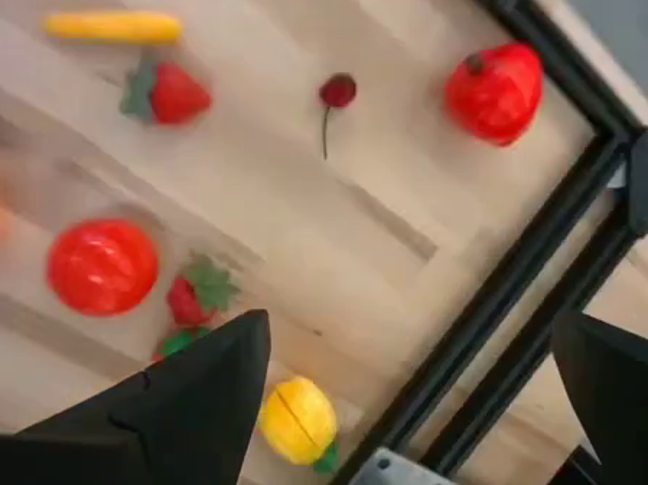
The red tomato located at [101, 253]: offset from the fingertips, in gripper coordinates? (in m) Left 0.157 m, down 0.033 m, forward 0.134 m
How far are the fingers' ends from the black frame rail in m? 0.297 m
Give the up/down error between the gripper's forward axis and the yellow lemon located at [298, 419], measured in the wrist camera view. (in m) Down 0.148 m
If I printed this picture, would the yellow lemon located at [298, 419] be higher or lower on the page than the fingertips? Lower
